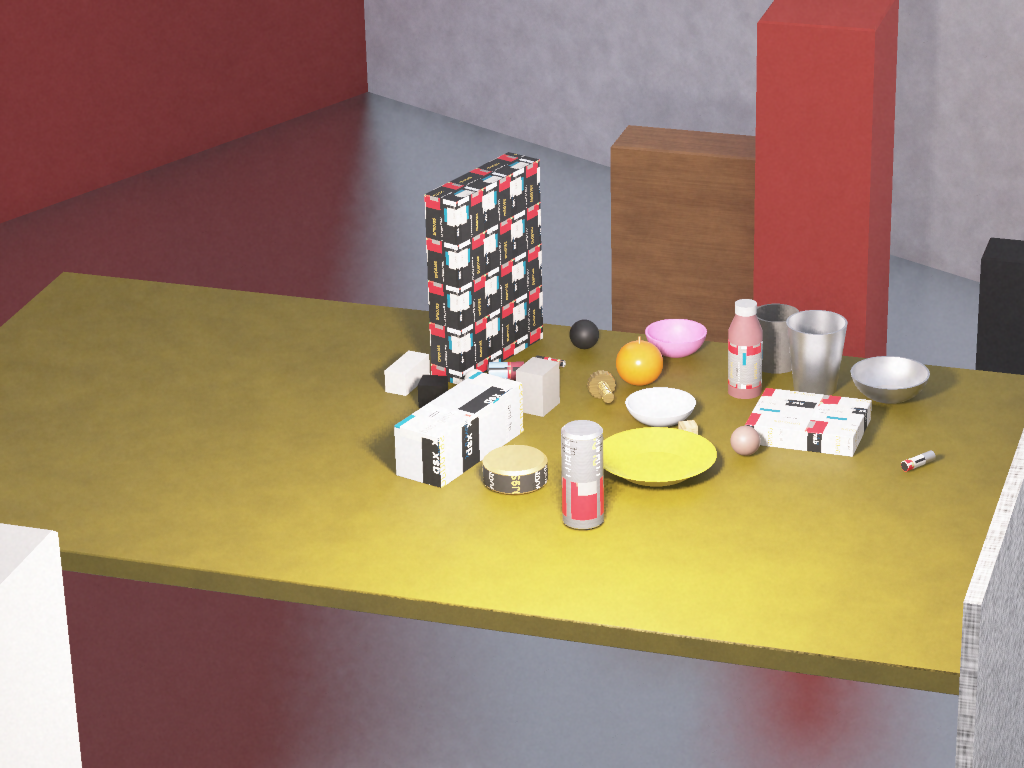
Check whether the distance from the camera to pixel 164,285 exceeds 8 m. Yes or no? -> no
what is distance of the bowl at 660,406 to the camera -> about 3.95 m
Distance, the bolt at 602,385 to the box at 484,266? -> about 0.24 m
